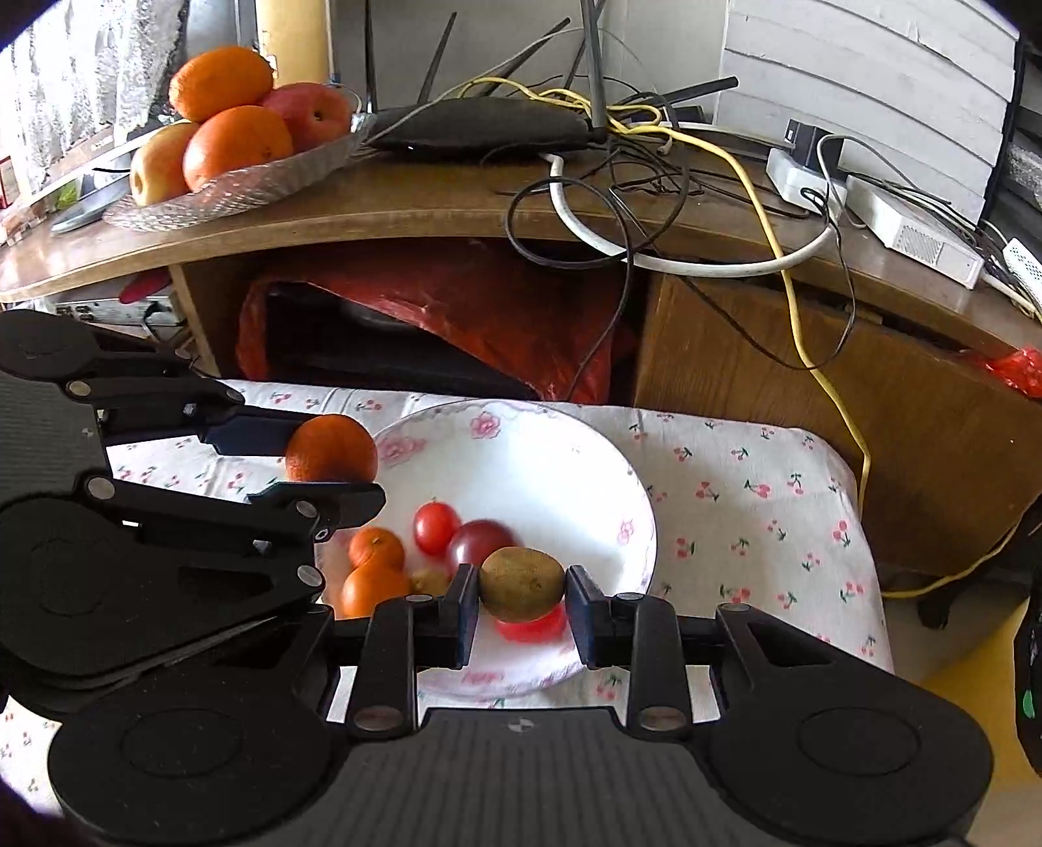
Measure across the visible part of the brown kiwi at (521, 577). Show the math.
Actual size ≈ 2.2 cm
Endpoints: (521, 547), (521, 622)
Apparent size = 622 - 547 = 75 px
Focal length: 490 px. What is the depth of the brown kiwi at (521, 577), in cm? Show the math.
Distance from the camera = focal length · actual size / apparent size = 490 · 2.2 / 75 = 14.4 cm
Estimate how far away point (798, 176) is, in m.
0.287
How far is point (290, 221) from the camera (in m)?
0.258
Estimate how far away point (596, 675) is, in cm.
21.6
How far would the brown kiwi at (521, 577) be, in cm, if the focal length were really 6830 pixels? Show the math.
Distance from the camera = focal length · actual size / apparent size = 6830 · 2.2 / 75 = 200.3 cm
